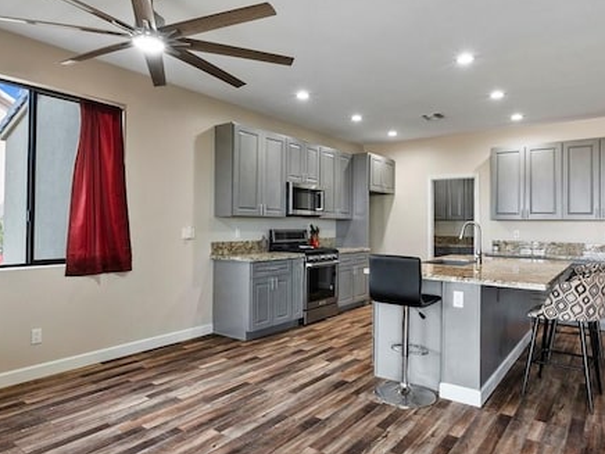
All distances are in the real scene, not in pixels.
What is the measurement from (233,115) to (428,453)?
4.38 m

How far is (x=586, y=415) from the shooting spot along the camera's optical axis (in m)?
2.82

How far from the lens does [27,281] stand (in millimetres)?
3593

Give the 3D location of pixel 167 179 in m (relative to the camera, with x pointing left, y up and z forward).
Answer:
(1.45, 0.51, 4.64)

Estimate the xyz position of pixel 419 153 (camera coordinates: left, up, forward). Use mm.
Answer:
(-2035, 1266, 7239)

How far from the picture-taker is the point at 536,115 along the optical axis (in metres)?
5.55

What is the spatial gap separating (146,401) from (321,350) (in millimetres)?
1814

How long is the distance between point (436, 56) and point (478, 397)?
9.32 feet

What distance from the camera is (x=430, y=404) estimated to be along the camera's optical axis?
3021 millimetres

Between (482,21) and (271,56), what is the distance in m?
1.62

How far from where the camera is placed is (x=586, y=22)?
3041 mm

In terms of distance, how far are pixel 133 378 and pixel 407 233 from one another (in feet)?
16.8

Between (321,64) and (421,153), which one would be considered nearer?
(321,64)

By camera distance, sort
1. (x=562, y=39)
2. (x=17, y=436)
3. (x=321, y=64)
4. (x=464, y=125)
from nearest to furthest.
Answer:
(x=17, y=436) → (x=562, y=39) → (x=321, y=64) → (x=464, y=125)

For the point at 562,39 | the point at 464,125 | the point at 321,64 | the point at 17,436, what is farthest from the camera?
the point at 464,125

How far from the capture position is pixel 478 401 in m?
2.98

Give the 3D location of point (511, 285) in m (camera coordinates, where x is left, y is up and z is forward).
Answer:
(-1.37, -0.38, 2.70)

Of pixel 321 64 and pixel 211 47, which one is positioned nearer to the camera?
pixel 211 47

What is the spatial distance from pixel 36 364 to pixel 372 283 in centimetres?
289

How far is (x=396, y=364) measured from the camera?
11.4ft

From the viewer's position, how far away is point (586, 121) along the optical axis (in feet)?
18.6

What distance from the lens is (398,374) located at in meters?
3.46
